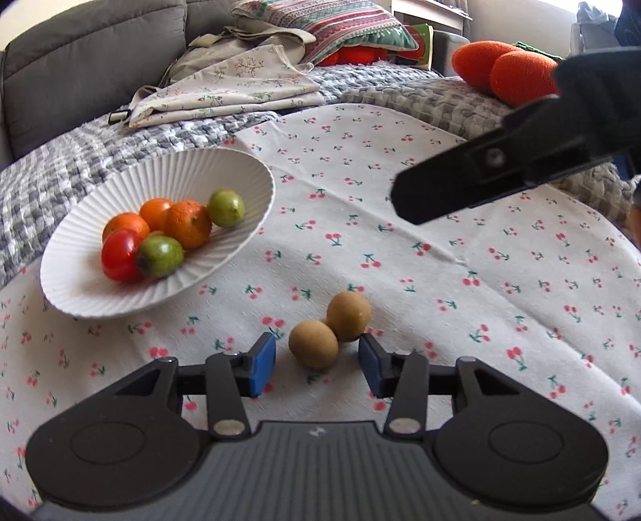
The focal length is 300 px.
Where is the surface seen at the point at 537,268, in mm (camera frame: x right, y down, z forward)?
(183, -1, 198)

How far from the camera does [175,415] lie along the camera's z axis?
6.0 centimetres

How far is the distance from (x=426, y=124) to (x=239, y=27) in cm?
60.9

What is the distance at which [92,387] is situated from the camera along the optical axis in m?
0.143

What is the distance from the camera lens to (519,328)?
165mm

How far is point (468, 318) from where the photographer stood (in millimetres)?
173

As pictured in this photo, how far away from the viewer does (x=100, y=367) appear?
153mm

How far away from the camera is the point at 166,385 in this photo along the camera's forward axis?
0.243ft

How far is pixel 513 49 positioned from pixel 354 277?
1.582 ft

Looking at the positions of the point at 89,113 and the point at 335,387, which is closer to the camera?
the point at 335,387

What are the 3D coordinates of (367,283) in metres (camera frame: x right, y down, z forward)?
(0.034, 0.010, 0.198)

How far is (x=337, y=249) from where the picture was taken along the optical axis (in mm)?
223

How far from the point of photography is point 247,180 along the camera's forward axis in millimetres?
244

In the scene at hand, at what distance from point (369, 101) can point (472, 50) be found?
21.5 centimetres

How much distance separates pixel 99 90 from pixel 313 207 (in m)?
0.709

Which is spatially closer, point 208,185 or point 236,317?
point 236,317

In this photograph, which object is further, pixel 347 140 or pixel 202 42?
pixel 202 42

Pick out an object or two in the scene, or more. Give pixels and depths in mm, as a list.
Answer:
- white ribbed ceramic bowl (100, 297): 164 mm
